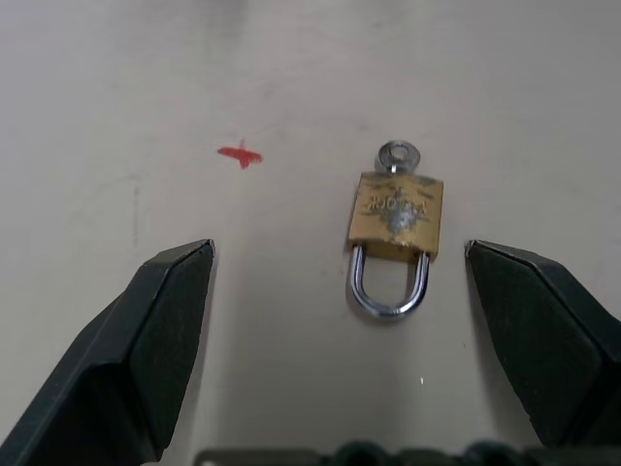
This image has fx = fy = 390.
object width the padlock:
2.3 cm
